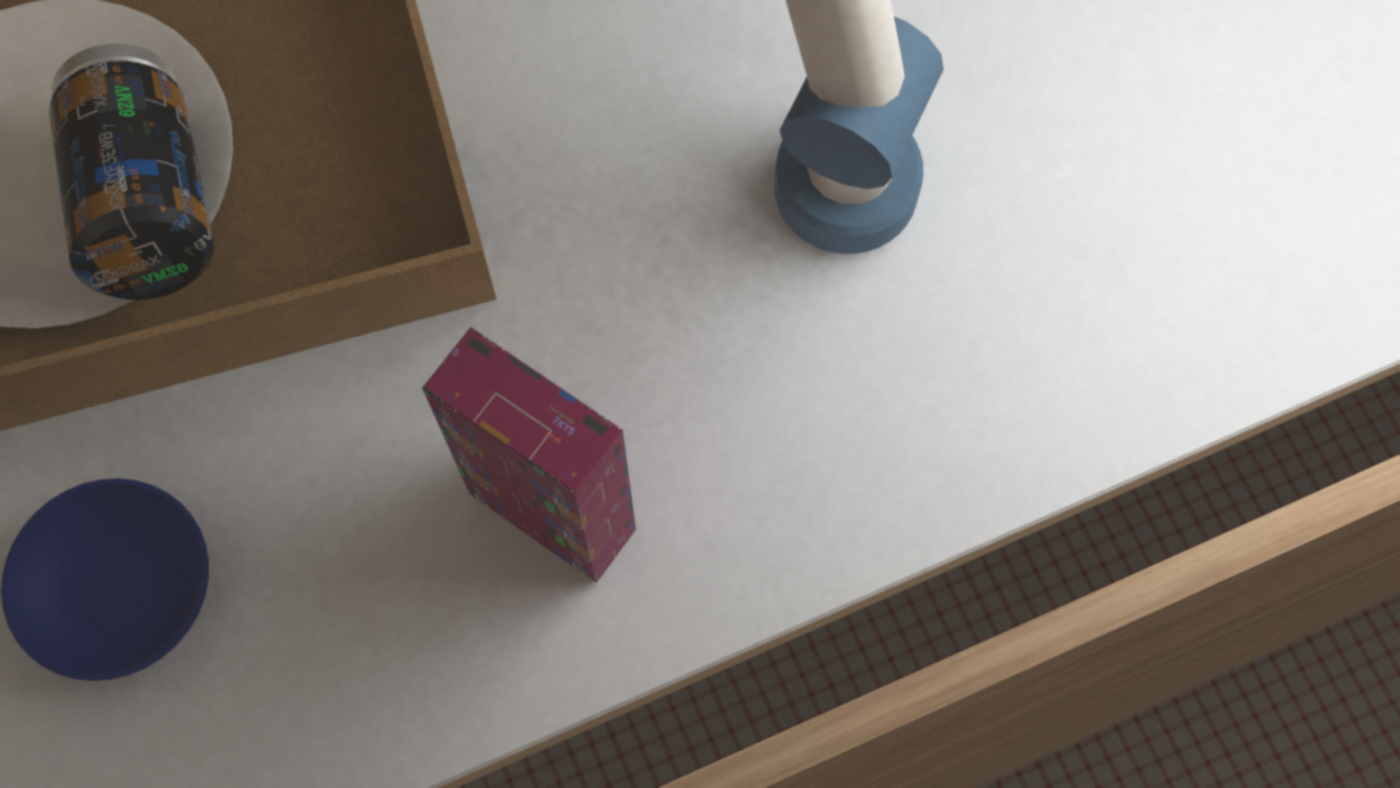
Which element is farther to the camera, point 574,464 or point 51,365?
point 51,365

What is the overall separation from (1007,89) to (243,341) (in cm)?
49.3

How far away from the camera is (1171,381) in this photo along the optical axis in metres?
1.064

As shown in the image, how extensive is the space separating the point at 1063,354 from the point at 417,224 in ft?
1.305

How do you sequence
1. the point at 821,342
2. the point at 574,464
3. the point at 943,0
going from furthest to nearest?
the point at 943,0, the point at 821,342, the point at 574,464

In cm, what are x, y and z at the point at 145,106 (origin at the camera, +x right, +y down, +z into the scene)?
(-31.7, -16.4, 102.6)

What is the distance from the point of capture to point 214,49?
1.133m

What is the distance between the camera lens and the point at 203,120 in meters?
1.098

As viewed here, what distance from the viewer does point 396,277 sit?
1.012m

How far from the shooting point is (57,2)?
3.667 ft

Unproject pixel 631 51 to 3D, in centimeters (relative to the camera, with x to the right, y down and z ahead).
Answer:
(-4.3, -21.7, 113.6)

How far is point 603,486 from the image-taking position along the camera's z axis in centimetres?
89.0

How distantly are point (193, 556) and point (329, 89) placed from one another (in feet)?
1.010

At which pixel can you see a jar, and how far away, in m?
(128, 174), 0.989 m

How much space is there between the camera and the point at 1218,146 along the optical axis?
1.114m

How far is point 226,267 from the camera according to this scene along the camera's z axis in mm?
1085

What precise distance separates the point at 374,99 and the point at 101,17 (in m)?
0.177

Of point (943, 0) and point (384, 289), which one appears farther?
point (943, 0)
